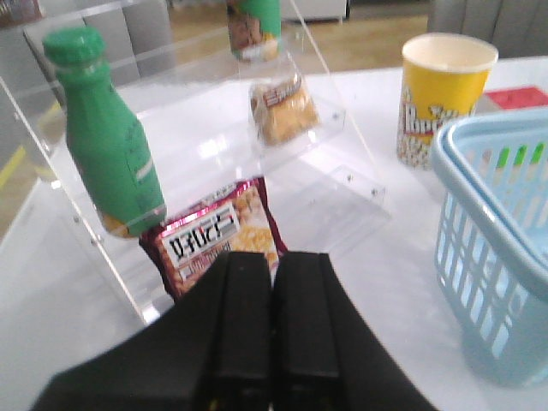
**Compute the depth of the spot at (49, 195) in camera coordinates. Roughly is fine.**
65 centimeters.

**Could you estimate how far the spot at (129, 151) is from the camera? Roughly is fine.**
37 centimeters.

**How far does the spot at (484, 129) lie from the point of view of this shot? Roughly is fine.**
41 centimeters.

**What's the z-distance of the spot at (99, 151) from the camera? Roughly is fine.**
36 centimeters.

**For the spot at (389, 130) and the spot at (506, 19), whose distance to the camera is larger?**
The spot at (506, 19).

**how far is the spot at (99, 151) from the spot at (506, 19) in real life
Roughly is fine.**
162 centimeters.

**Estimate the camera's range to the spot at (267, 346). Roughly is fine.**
8 centimeters.

